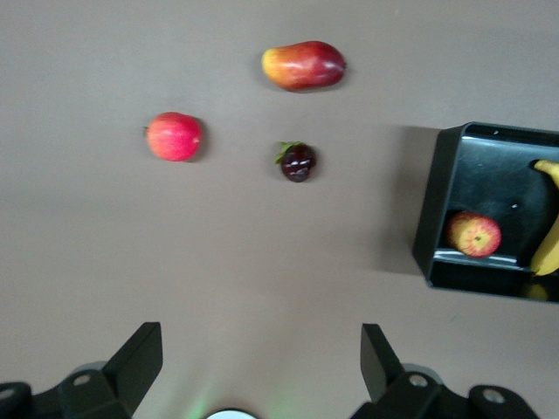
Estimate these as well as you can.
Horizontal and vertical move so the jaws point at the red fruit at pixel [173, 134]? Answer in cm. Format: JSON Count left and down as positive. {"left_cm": 15.1, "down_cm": -14.8}
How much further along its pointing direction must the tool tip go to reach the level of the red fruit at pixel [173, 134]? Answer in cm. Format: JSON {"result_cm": 34.7}
